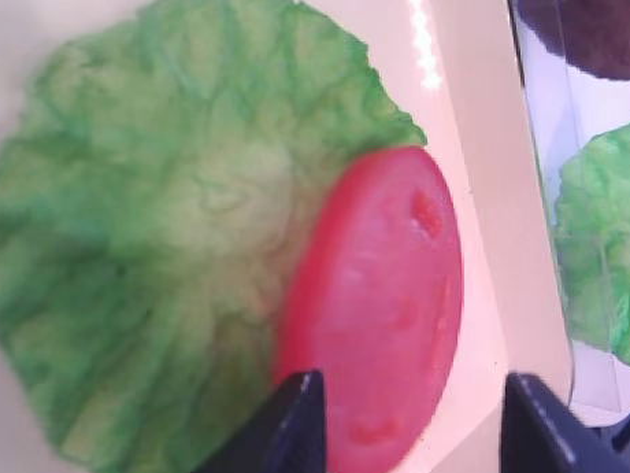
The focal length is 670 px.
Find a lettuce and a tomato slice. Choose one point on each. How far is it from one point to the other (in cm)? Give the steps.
Lettuce: at (151, 220), depth ≈ 14.0 cm
Tomato slice: at (375, 307), depth ≈ 15.7 cm
Offset in the image plane ≈ 5.0 cm
Depth offset = 15.7 − 14.0 = 1.7 cm
Total distance = √(offset in the image plane² + depth offset²) = √(5.0² + 1.7²) = 5.3 cm
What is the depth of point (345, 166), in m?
0.174
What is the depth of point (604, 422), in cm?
33.3
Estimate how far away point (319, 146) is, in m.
0.167
